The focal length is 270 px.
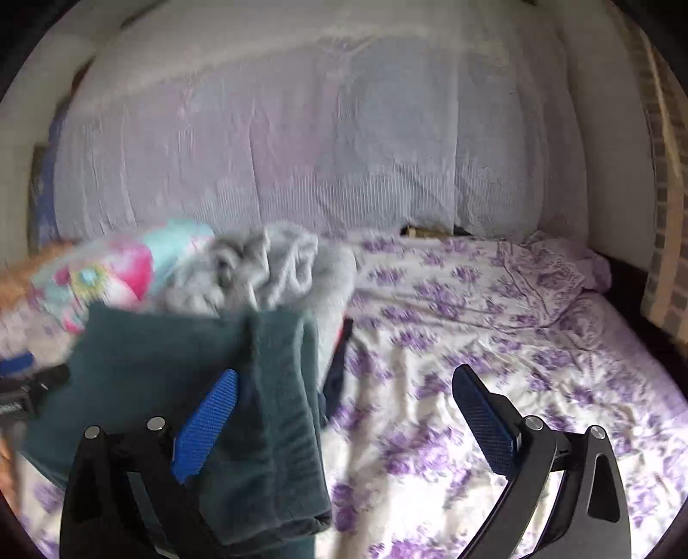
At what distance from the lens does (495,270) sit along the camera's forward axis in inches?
19.10

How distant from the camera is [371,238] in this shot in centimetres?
52.4

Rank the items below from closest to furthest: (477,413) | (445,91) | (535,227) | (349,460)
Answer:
(477,413)
(349,460)
(445,91)
(535,227)

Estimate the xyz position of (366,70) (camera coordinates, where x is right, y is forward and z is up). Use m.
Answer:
(0.047, 0.452, 0.517)

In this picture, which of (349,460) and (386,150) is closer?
(349,460)

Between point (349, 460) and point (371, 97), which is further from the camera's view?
point (371, 97)

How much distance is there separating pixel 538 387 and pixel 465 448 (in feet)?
0.50

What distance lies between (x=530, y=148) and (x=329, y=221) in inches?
21.07

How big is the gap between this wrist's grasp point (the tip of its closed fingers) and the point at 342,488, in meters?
0.11

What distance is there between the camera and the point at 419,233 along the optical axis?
53.7cm

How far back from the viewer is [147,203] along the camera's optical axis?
597mm

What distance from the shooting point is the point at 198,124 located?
519 millimetres

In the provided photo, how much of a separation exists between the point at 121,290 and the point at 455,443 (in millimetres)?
517

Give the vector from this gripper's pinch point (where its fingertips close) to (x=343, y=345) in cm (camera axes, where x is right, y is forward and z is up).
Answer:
(-0.4, 15.6, -2.1)

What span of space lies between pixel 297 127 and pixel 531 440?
2.134 feet

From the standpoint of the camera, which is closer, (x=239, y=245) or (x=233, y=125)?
(x=239, y=245)

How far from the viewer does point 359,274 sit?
473mm

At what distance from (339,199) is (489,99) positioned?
0.45 metres

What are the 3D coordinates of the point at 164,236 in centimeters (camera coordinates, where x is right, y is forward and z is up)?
(-39.6, 46.8, 12.2)

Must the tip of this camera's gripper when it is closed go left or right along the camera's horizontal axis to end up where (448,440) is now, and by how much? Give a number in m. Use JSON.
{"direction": "right", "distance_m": 0.090}

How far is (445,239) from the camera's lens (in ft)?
1.66

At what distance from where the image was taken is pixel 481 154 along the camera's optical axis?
468mm

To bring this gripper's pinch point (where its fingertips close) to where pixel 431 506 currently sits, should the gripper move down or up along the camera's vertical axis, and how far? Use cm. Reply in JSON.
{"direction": "down", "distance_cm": 11.7}

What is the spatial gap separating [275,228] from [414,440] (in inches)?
9.10

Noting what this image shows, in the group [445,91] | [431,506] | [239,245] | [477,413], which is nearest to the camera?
[477,413]

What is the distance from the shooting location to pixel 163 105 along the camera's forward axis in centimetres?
48.1

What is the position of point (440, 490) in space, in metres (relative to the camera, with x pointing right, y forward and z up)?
(0.072, 0.150, -0.150)
